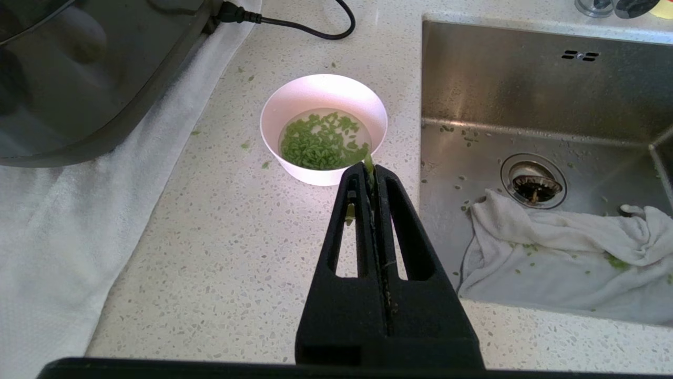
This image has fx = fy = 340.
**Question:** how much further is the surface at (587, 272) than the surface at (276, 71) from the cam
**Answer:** 11.4cm.

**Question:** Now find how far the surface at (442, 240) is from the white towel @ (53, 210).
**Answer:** 50.3cm.

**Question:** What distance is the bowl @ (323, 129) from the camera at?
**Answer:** 35.3cm.

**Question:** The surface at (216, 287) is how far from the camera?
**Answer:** 29.5cm.

